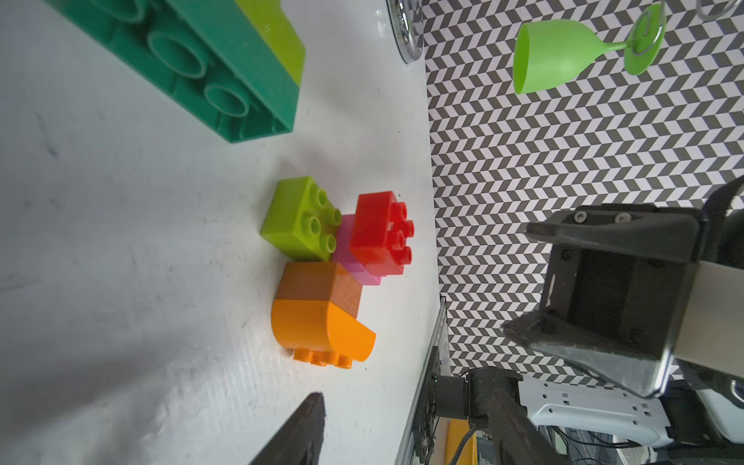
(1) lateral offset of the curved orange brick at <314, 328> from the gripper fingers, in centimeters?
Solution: left: 3.9
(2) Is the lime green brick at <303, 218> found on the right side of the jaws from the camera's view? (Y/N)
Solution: N.
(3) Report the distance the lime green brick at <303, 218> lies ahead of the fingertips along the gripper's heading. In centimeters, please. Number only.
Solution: 5.7
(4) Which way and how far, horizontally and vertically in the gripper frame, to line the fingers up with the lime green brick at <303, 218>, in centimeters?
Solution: left: 4.5, up: 4.3
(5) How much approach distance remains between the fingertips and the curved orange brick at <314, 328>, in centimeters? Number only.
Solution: 3.4
